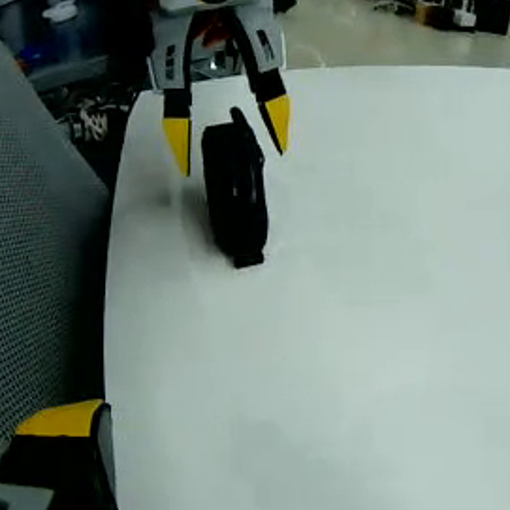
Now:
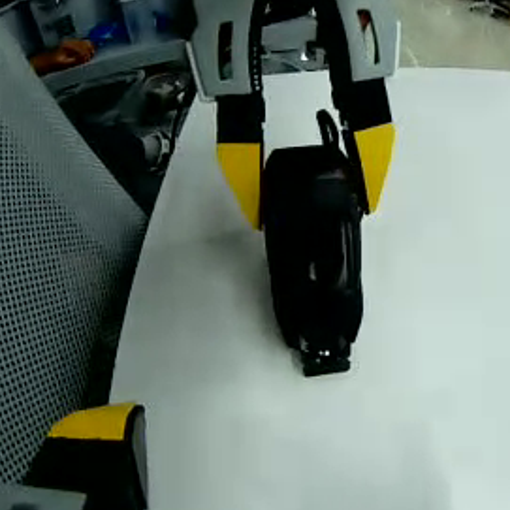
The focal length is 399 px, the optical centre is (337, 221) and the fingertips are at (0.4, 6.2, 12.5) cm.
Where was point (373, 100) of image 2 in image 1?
[273, 82]
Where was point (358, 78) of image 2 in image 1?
[262, 70]
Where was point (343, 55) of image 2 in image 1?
[251, 57]
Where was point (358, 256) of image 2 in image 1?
[266, 182]
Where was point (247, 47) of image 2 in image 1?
[182, 59]
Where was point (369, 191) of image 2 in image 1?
[278, 135]
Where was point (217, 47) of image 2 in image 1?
[165, 60]
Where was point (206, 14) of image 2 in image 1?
[160, 40]
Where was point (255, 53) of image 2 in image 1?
[186, 63]
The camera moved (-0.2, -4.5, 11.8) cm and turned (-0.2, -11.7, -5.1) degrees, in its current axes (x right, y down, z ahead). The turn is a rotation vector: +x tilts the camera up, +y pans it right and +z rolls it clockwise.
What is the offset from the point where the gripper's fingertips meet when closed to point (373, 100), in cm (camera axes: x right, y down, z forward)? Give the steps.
In image 1: (273, 82)
Lens distortion: too large to triangulate
Depth by eye ≈ 18.0 cm
Right of the camera ≈ 1.7 cm
Down from the camera ≈ -5.7 cm
Offset = (right, down, depth) - fingertips = (1.7, -5.7, 18.0) - (0.4, 6.2, 12.5) = (1.3, -11.9, 5.5) cm
Between the fingers? no
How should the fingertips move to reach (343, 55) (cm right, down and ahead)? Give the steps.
In image 1: (251, 57)
Lens distortion: too large to triangulate
Depth by eye ≈ 17.2 cm
Right of the camera ≈ 0.3 cm
Down from the camera ≈ -7.6 cm
Offset = (right, down, depth) - fingertips = (0.3, -7.6, 17.2) - (0.4, 6.2, 12.5) = (-0.1, -13.8, 4.7) cm
Between the fingers? no
